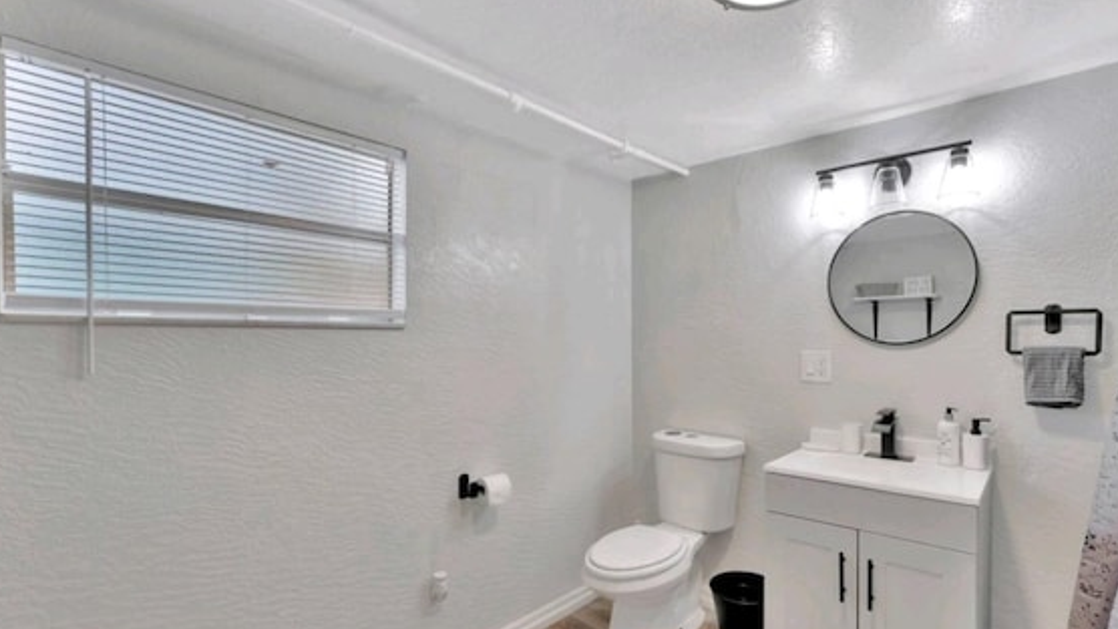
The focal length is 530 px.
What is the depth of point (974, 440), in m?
1.81
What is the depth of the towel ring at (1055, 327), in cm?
173.7
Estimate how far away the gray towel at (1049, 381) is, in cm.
169.3
